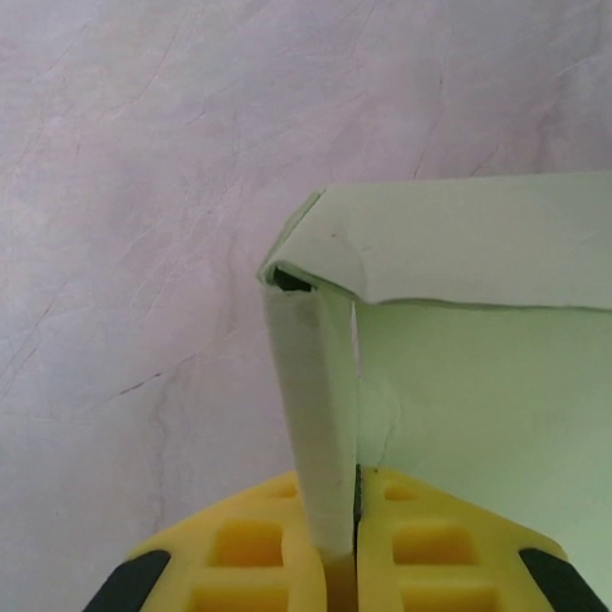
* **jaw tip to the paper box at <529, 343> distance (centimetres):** 5.0
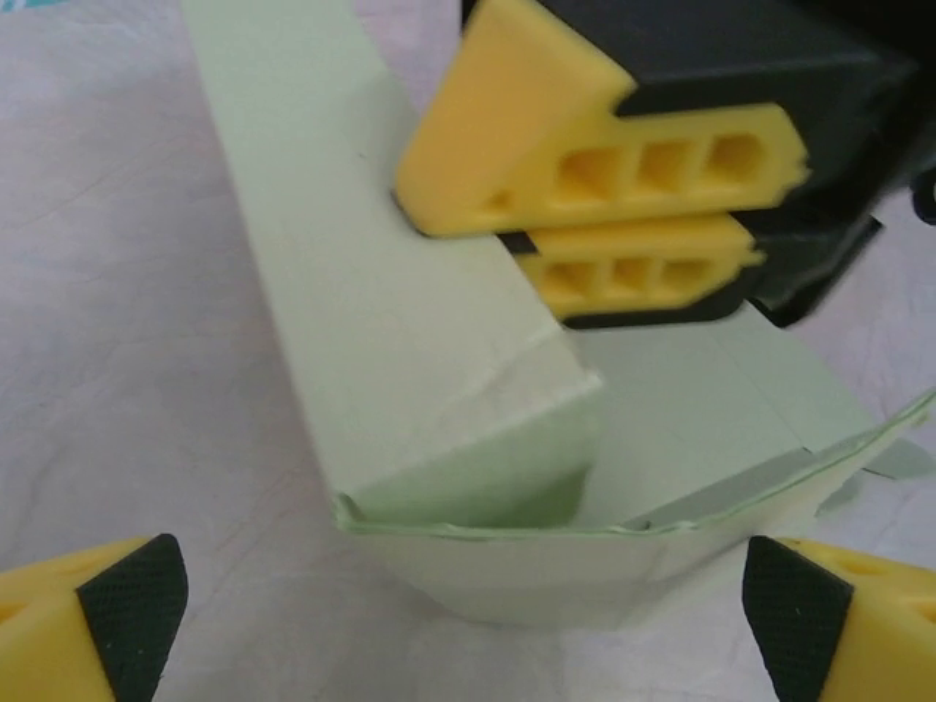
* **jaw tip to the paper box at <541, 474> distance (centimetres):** 2.1
